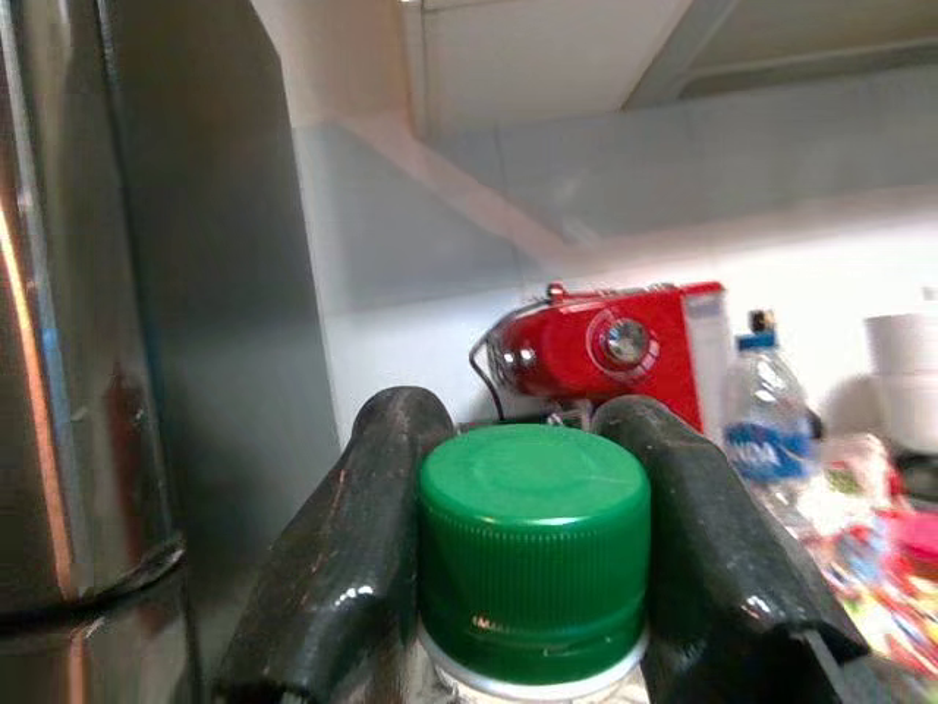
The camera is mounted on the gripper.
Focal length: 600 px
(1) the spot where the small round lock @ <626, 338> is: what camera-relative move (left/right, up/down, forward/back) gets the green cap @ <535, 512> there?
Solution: 15.5 centimeters right, then 3.0 centimeters up, then 56.7 centimeters forward
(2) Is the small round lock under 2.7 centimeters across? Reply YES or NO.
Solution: NO
